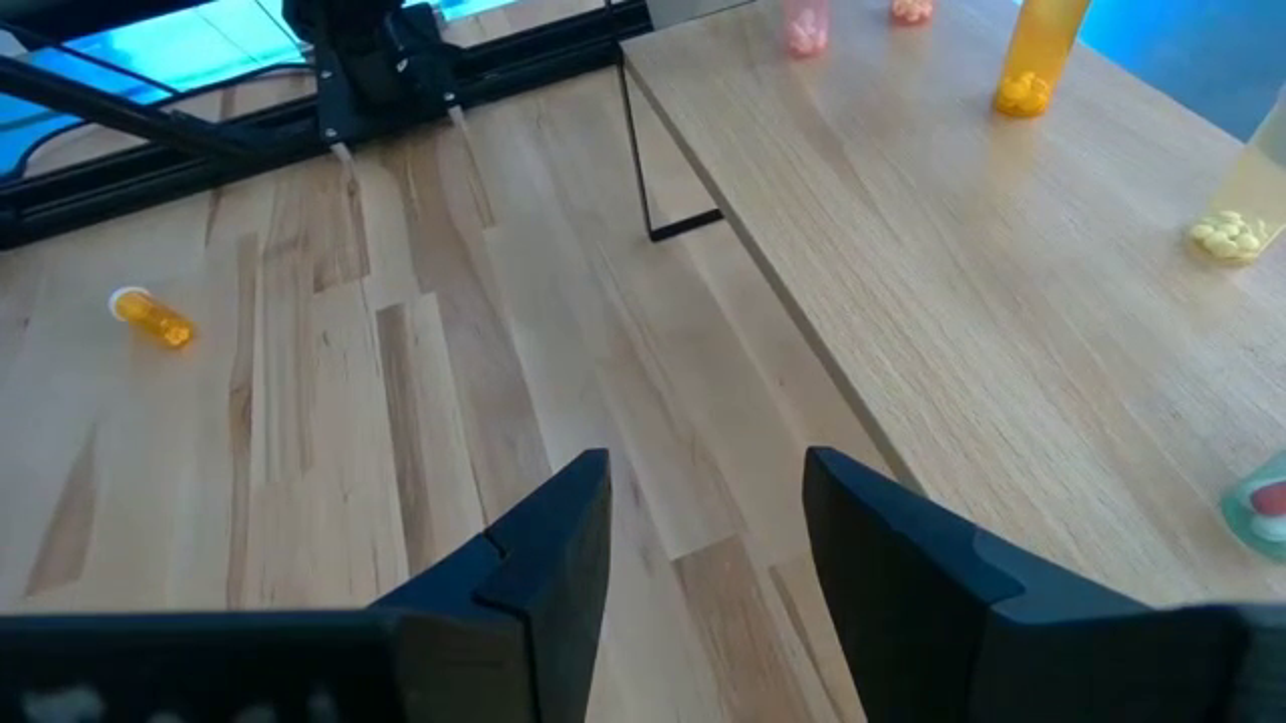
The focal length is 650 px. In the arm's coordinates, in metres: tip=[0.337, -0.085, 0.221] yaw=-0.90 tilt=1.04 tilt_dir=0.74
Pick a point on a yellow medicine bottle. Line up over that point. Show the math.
Yellow medicine bottle: at (1238, 223)
Going straight down, the gripper lands: below the picture
Gap right in the picture ≈ 0.182 m
Gap up in the picture ≈ 0.121 m
Picture right, in the arm's axes = (cos(yaw), sin(yaw)) = (cos(-0.90), sin(-0.90)) = (0.622, -0.783)
Picture up, in the arm's axes = (-sin(yaw), cos(yaw)) = (0.783, 0.622)
Move = gap right × picture right + gap up × picture up = 0.182 × (0.622, -0.783) + 0.121 × (0.783, 0.622) = (0.208, -0.067) m
Goal = tip + move = (0.337, -0.085) + (0.208, -0.067) = (0.545, -0.152) m
Length of the move = √(0.208² + (-0.067)²) = 0.219 m
Lined up already (within 0.02 m)? 0.219 ≥ 0.02, so no
